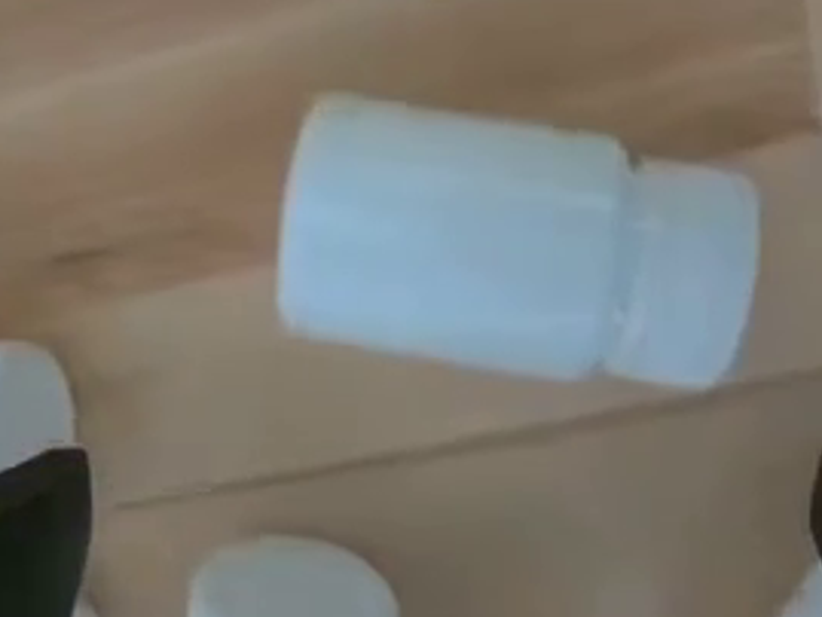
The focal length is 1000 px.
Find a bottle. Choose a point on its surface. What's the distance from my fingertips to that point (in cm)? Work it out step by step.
Where the fingertips would meet: pixel (458, 483), depth ≈ 10.9 cm
Bottle: pixel (496, 248), depth ≈ 14.6 cm
Forward = object depth - fingertip depth = 14.6 - 10.9 = 3.7 cm
Right of the fingertips ≈ 0.9 cm
Down from the fingertips ≈ -2.8 cm
Straight-line distance = sqrt(forward^2 + right^2 + down^2) = sqrt(3.7^2 + 0.9^2 + (-2.8)^2) = 4.7 cm
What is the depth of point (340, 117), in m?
0.151
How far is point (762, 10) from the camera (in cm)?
16.5
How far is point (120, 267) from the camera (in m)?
0.195
